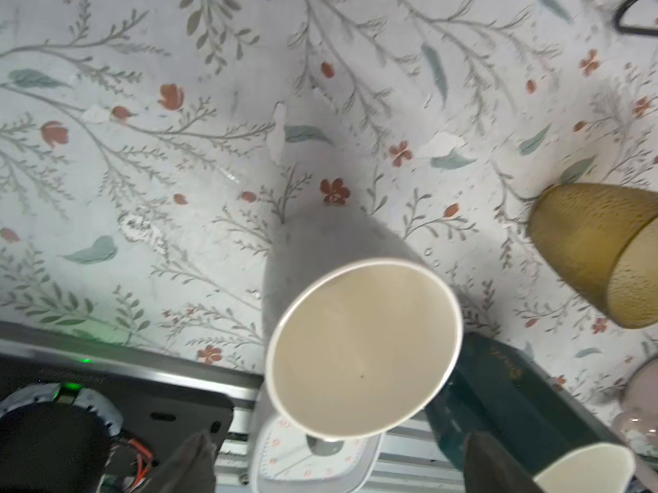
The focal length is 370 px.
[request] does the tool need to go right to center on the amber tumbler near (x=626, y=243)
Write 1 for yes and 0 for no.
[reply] 1
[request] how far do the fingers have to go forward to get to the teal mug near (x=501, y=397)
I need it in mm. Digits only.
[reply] 99
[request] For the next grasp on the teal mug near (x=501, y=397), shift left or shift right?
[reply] right
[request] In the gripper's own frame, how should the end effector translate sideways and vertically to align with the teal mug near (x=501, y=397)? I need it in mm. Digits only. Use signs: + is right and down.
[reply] 93, 92
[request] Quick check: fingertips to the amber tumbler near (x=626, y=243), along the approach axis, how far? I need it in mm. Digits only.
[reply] 107
